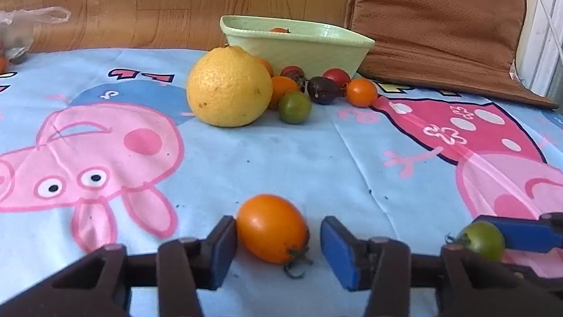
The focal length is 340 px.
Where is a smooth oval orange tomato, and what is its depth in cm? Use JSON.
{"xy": [272, 228], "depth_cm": 14.2}
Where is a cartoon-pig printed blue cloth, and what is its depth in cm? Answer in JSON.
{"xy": [48, 114], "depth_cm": 24.0}
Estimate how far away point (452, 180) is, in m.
0.223
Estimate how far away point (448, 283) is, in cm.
7.5
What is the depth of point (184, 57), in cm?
40.9
